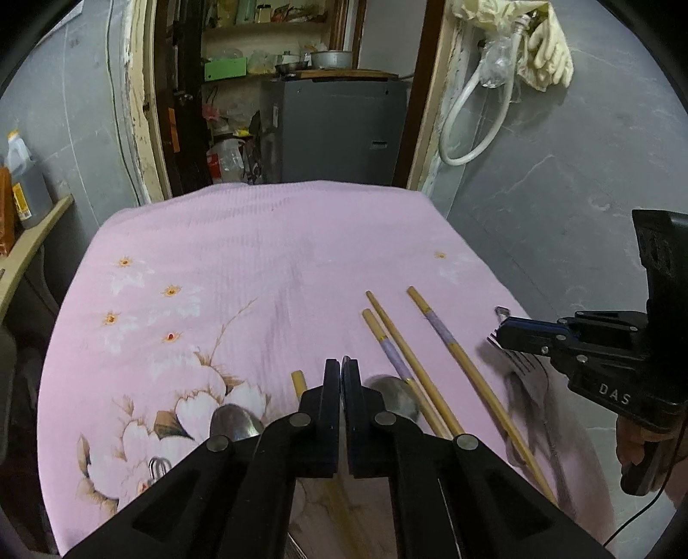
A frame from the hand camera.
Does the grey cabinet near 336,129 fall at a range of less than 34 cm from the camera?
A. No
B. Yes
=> A
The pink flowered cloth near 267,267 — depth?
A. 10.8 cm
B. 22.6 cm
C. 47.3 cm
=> B
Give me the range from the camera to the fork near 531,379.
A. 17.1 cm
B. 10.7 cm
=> A
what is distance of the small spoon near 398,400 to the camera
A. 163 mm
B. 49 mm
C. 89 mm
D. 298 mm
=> A
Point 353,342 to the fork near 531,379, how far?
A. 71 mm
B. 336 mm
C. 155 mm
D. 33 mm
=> C
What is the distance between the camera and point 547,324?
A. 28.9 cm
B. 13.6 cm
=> B
